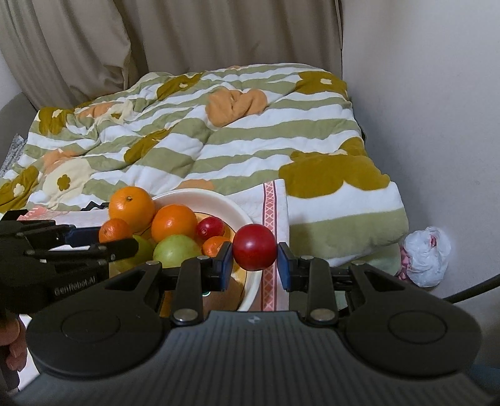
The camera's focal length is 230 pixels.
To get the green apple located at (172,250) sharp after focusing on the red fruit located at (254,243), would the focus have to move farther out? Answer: yes
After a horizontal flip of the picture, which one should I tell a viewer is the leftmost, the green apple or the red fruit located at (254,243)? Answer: the red fruit
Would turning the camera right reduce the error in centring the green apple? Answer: no
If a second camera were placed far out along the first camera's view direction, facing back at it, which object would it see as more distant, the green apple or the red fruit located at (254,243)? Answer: the red fruit
